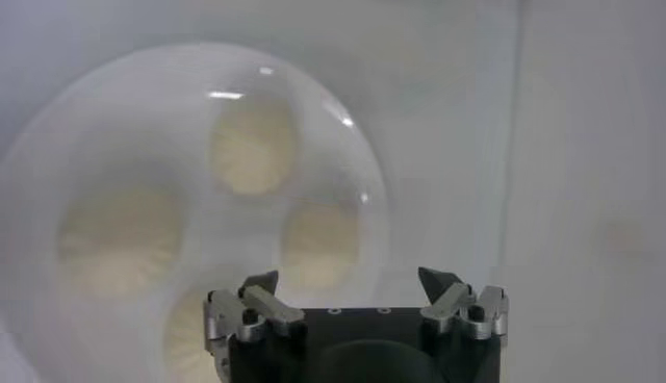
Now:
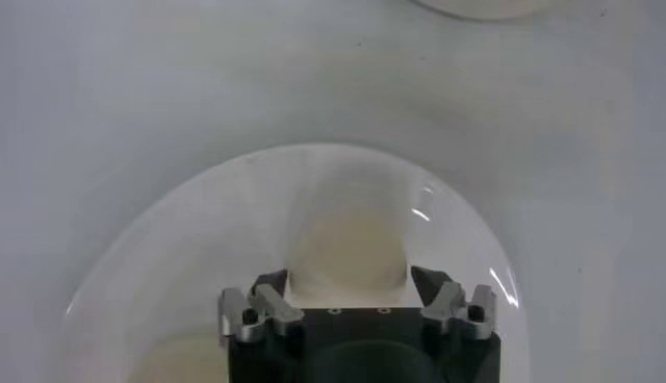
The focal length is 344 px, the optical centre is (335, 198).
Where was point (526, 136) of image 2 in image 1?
[389, 74]
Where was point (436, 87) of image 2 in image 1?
[325, 27]
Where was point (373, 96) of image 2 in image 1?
[276, 24]
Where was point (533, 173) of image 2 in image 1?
[395, 101]
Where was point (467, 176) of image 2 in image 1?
[347, 96]
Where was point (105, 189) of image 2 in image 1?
[45, 61]
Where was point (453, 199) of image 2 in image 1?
[333, 103]
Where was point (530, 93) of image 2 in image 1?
[393, 43]
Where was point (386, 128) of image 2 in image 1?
[286, 50]
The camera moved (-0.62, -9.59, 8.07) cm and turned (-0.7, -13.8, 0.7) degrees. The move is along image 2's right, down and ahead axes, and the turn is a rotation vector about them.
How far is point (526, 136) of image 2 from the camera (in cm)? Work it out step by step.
Same point in image 1: (389, 74)
Lens distortion: small
Without the rotation = (389, 74) rotated by (0.7, 13.8, -0.7) degrees = (478, 59)
Parallax in y = 59 − 136 = -77 px
Pixels from centre = 59 − 198 = -139 px
Depth = (focal length × move down − pixels from centre × move ahead) ÷ parallax = (344 × (-9.59) − (-139) × 8.07) ÷ (-77) = (-3298.96 − (-1121.73)) ÷ (-77) = -2177.23 ÷ (-77) = 28.3 cm
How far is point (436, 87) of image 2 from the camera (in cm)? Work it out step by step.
Same point in image 1: (325, 27)
Lens distortion: small
Without the rotation = (325, 27) rotated by (0.7, 13.8, -0.7) degrees = (407, 18)
Parallax in y = 18 − 87 = -69 px
Pixels from centre = 18 − 198 = -180 px
Depth = (focal length × move down − pixels from centre × move ahead) ÷ parallax = (344 × (-9.59) − (-180) × 8.07) ÷ (-69) = (-3298.96 − (-1452.6)) ÷ (-69) = -1846.36 ÷ (-69) = 26.8 cm
